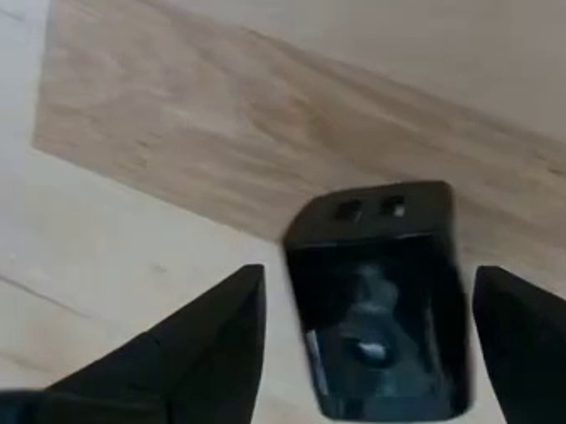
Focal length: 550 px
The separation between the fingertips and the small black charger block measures 16mm.
